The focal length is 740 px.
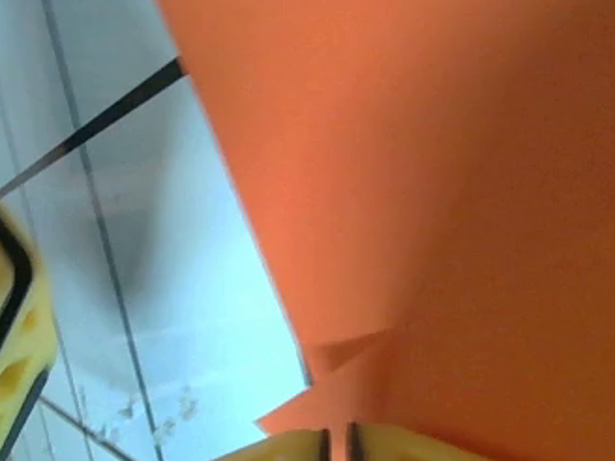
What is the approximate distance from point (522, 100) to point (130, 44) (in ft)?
0.348

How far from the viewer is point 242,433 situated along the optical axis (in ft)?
0.498

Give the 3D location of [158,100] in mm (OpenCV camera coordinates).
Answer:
(-30, -26, 147)

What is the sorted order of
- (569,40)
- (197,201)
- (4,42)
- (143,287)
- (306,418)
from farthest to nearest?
(4,42) > (143,287) > (197,201) > (306,418) > (569,40)

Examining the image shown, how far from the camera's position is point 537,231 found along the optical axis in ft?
0.230

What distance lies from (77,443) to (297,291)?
23.6 cm

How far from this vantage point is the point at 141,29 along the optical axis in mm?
146

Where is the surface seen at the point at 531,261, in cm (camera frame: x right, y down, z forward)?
(2.2, 0.3, 7.1)

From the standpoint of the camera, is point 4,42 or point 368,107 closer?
point 368,107

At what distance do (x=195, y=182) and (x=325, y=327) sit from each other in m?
0.045

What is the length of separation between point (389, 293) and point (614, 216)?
0.035m

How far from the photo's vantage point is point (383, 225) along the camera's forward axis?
0.298 ft

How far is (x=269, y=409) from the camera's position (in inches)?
5.41

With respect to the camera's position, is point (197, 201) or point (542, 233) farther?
point (197, 201)

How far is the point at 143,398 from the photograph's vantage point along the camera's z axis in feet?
0.688

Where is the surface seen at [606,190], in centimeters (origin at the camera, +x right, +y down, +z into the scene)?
(2.6, -0.3, 6.2)

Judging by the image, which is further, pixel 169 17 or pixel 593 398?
pixel 169 17

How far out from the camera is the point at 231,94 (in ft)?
0.387

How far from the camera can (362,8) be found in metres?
0.085

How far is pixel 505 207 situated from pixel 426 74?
1.7 centimetres

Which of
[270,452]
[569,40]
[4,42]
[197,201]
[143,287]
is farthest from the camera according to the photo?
[4,42]

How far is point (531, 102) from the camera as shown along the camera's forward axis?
0.067 metres

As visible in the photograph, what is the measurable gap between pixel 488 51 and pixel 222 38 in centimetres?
5.8
